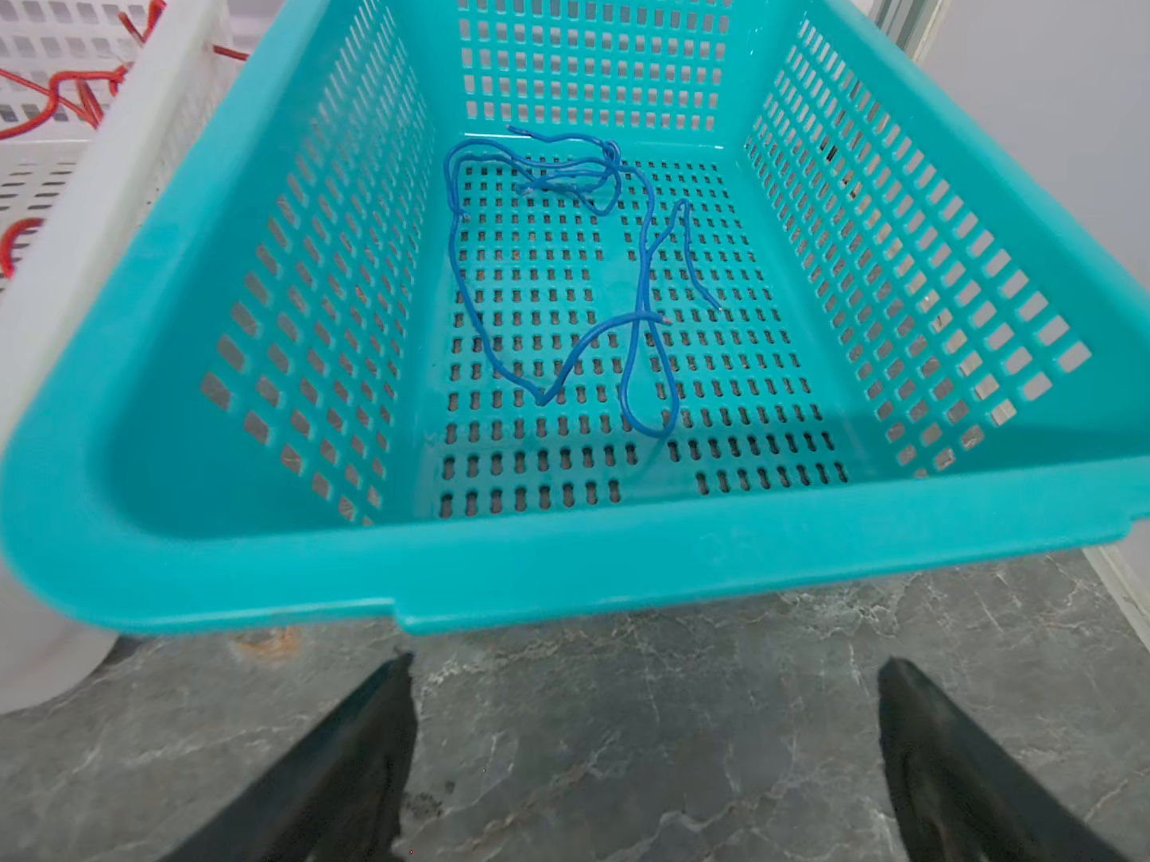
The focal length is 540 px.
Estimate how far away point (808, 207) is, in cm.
29.3
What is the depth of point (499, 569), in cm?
8.4
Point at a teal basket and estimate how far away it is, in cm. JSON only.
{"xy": [279, 454], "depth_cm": 13.3}
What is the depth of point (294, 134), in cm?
16.3
